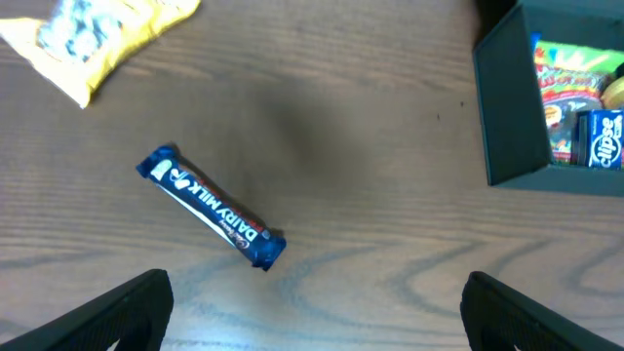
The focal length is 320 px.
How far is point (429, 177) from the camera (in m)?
0.342
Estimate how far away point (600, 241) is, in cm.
35.4
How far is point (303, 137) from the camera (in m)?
0.332
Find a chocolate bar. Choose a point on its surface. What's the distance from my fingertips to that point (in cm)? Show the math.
Where the fingertips would meet: at (311, 288), depth ≈ 9.5 cm
Chocolate bar: at (166, 167), depth ≈ 27.8 cm
Forward = object depth − fingertip depth = 27.8 − 9.5 = 18.3 cm
Right of the fingertips ≈ -12.9 cm
Down from the fingertips ≈ -4.2 cm
Distance = √(forward² + right² + down²) = √(18.3² + (-12.9)² + (-4.2)²) = 22.8 cm
